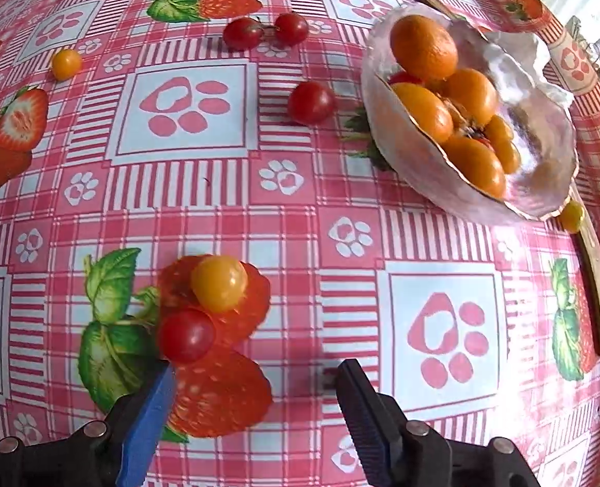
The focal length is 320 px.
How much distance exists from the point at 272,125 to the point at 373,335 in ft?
0.357

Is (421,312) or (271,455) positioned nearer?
(271,455)

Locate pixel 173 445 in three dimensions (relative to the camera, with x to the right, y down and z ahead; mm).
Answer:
(-50, 82, 104)

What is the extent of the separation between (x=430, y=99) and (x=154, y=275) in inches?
5.71

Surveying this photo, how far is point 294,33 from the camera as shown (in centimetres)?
16.1

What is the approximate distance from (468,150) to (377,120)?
1.72 inches

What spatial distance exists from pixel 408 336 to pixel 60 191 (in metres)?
0.182

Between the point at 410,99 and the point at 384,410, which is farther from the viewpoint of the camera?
the point at 410,99

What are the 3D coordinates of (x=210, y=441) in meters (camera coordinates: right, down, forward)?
(-0.034, 0.080, 0.107)

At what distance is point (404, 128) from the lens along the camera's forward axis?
10.9 centimetres

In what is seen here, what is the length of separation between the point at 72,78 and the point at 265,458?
0.797 ft

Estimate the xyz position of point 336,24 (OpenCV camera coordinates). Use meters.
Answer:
(0.032, -0.156, 0.186)

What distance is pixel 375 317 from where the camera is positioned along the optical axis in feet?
0.431

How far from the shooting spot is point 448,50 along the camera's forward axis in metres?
0.123

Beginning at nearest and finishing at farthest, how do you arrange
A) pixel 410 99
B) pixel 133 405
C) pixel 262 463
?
pixel 133 405 → pixel 262 463 → pixel 410 99

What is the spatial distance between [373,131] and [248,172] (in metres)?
0.060

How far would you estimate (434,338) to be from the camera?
13.3 centimetres

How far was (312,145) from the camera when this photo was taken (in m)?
0.151

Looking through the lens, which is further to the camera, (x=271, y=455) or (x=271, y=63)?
(x=271, y=63)

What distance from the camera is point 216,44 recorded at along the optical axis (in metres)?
0.166

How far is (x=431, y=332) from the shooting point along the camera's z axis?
13.4 cm

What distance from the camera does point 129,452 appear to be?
5.8 cm

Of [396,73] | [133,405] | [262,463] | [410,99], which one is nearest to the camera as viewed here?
[133,405]
